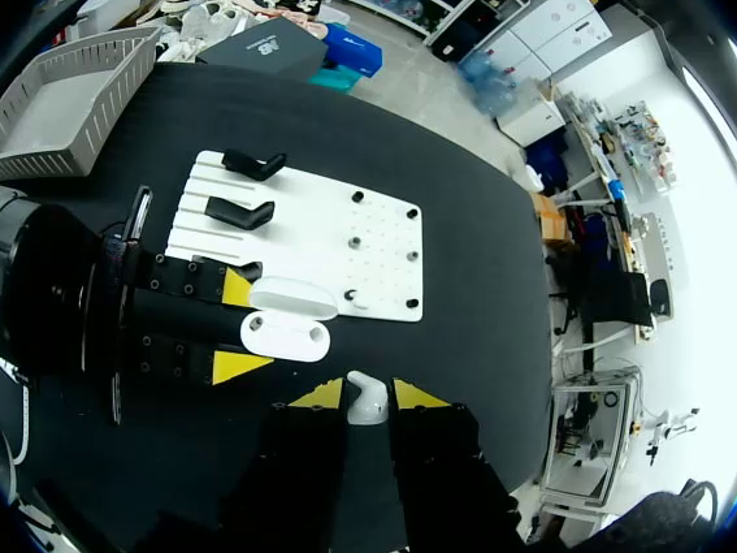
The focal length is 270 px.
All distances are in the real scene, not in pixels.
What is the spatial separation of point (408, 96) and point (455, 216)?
1.79 m

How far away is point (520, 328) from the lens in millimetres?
444

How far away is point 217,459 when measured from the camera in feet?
0.65

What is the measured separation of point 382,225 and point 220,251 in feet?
0.63

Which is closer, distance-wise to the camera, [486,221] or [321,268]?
[321,268]

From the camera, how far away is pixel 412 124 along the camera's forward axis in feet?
1.41

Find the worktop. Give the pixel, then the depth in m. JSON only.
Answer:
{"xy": [468, 302], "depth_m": 0.390}

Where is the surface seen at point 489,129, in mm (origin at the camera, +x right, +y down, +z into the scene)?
(1144, -1396, 2151)

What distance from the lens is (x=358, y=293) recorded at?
30.0 centimetres

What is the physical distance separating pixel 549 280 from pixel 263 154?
92.13 inches

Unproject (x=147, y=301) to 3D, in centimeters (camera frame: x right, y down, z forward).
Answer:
(-21.6, 2.4, 20.3)

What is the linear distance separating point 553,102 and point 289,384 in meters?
3.06

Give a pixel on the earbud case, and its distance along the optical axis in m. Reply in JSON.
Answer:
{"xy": [284, 332], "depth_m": 0.140}

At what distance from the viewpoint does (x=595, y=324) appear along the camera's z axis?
6.659ft

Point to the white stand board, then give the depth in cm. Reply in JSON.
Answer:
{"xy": [377, 243], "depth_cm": 32.8}

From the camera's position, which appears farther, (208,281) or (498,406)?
(498,406)

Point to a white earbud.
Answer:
(364,391)

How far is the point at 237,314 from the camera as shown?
0.25 meters

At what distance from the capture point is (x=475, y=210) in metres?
0.45

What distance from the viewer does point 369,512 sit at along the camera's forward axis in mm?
252

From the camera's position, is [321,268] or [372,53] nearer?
[321,268]
